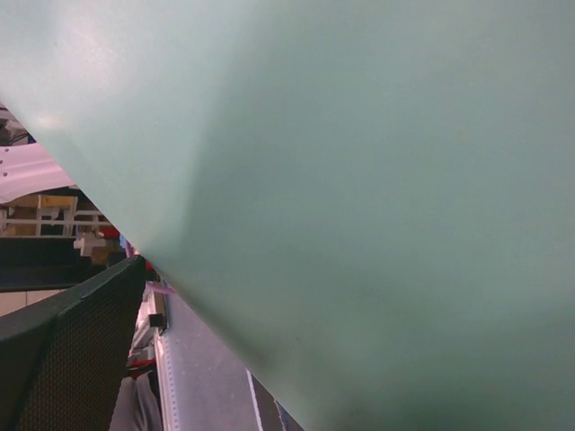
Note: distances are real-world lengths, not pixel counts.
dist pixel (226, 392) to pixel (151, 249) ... 0.486 metres
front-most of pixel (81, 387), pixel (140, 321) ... pixel (81, 387)
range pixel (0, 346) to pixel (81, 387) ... 0.036 metres
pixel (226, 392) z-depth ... 0.552 metres
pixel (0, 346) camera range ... 0.062 metres
